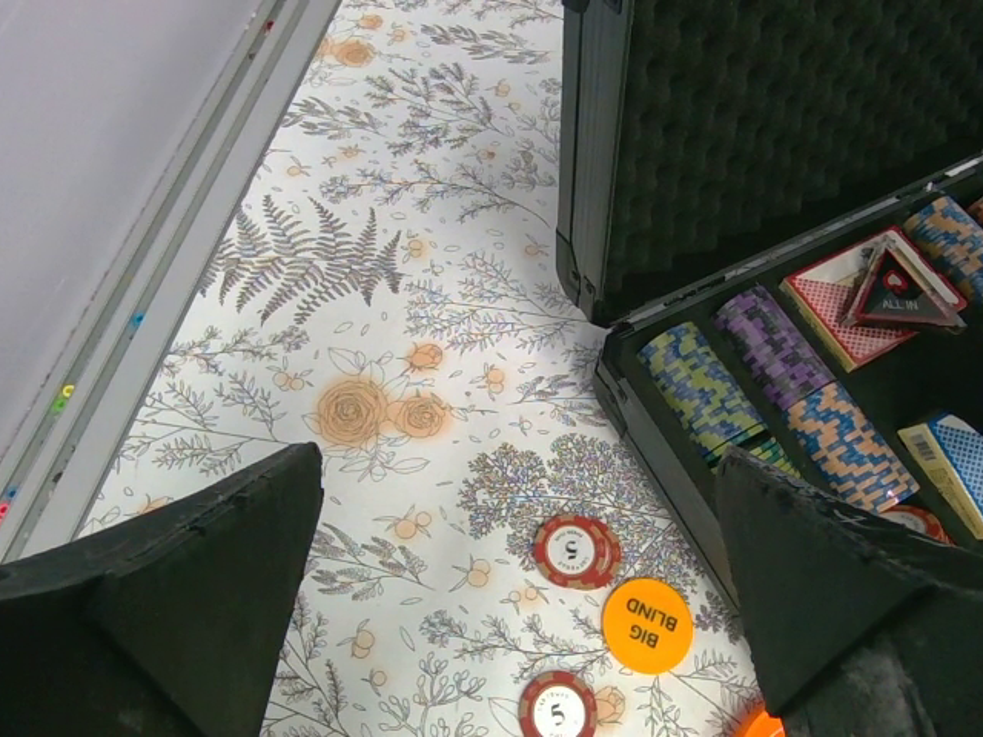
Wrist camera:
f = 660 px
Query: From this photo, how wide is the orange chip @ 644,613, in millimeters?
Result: 49mm
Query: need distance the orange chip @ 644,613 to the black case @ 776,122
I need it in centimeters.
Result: 27.1cm
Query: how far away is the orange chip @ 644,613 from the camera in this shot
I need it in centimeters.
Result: 35.5cm
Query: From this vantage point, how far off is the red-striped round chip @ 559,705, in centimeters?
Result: 33.5cm
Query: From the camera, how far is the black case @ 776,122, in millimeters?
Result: 346mm
